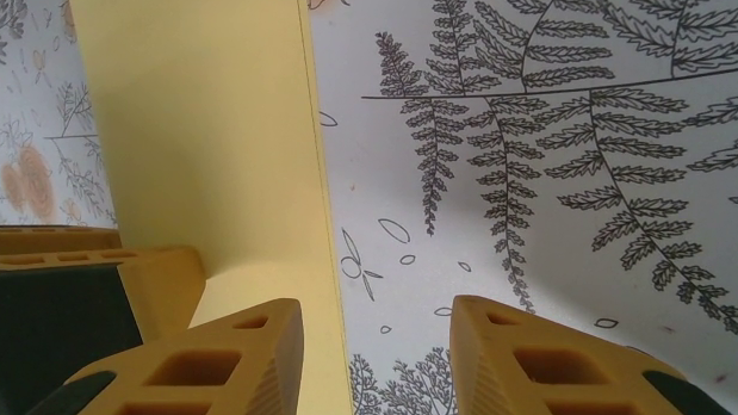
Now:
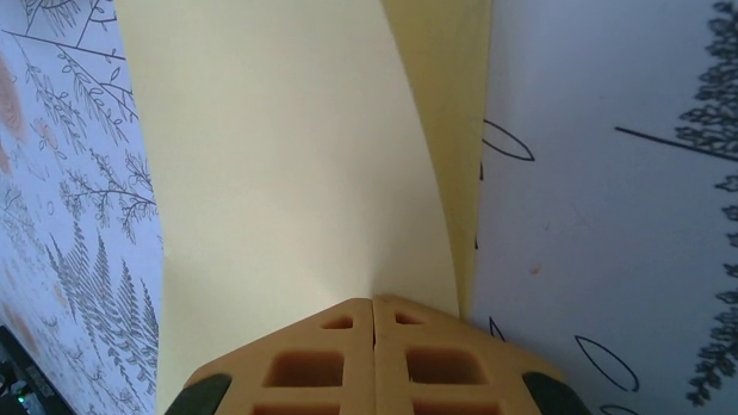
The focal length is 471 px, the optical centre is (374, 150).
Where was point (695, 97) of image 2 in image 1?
[381, 74]
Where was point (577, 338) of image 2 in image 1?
[379, 220]
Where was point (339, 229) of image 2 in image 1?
[260, 202]
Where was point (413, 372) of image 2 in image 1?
on the gripper
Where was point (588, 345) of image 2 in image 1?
[385, 223]
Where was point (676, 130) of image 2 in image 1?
[380, 91]
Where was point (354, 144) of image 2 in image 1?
[260, 143]
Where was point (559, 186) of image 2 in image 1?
[350, 135]
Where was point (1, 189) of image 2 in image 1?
hidden
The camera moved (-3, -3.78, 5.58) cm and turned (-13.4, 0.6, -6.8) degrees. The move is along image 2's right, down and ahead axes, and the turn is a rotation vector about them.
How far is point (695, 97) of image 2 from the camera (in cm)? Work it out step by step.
Match in image 1: (381, 74)
Lens distortion: small
Without the rotation = (381, 74) rotated by (13.4, -0.6, 6.8) degrees = (393, -44)
Disparity in x = 393 - 695 = -302 px
Pixels from centre = 393 - 374 = 19 px
Depth = (focal length * move right - pixels from centre * move ahead) / disparity = (471 * (-3) - 19 * 5.58) / (-302) = (-1413 - 106.02) / (-302) = -1519.02 / (-302) = 5.0 cm
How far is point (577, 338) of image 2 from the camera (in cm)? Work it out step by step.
Match in image 1: (379, 220)
Lens distortion: small
Without the rotation = (379, 220) rotated by (13.4, -0.6, 6.8) degrees = (372, 109)
Disparity in y = 109 - 338 = -229 px
Pixels from centre = 109 - 150 = -41 px
Depth = (focal length * move down - pixels from centre * move ahead) / disparity = (471 * (-3.78) - (-41) * 5.58) / (-229) = (-1780.38 - (-228.78)) / (-229) = -1551.6 / (-229) = 6.8 cm
